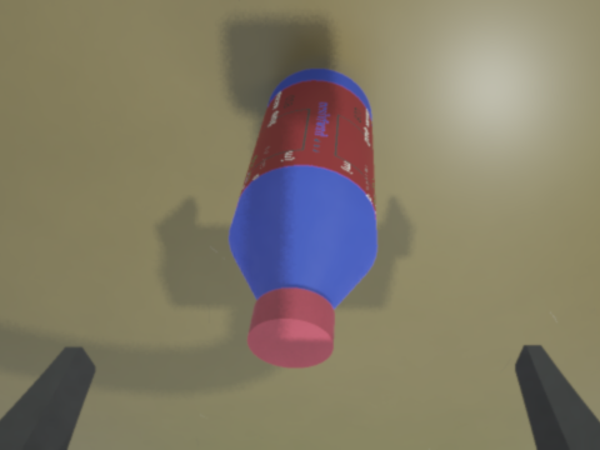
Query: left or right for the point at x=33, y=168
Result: Should be left.
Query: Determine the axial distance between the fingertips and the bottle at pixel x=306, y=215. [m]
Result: Approximately 0.065 meters.
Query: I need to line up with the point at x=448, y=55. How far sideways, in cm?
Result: 6.9 centimeters right or so.
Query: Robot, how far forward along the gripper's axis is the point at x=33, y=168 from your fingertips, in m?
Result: Something like 0.190 meters.
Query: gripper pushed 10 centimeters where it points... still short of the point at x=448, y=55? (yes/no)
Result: Yes.
